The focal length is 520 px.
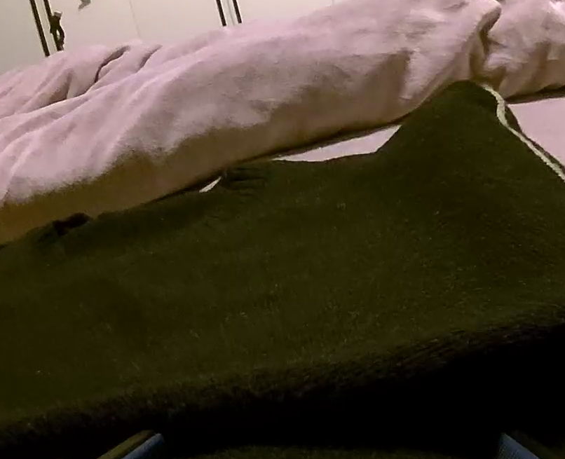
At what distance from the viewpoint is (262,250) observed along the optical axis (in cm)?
26.0

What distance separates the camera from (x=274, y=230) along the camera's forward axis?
28.2cm

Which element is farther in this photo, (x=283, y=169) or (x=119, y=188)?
(x=119, y=188)

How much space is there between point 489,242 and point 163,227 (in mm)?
227

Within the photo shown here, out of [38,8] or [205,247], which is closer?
[205,247]

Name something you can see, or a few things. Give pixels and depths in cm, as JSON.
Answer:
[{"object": "black knit garment", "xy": [250, 275], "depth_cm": 24.0}, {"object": "rolled purple blanket", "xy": [390, 78], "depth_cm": 45.1}]

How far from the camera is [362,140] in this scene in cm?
44.7

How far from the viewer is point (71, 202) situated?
1.473 ft

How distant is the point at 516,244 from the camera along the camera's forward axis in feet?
0.56

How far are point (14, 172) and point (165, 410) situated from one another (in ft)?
1.31

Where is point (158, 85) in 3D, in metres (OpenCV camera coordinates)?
(-0.116, -0.137, 0.468)

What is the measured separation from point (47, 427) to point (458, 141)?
0.21 metres

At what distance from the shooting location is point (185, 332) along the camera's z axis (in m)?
0.21

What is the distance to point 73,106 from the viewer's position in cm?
53.8

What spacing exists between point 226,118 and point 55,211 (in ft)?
0.58

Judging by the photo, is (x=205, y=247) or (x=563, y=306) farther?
(x=205, y=247)

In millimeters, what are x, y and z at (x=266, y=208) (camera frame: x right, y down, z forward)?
(-10, -13, 316)

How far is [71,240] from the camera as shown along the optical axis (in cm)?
38.2
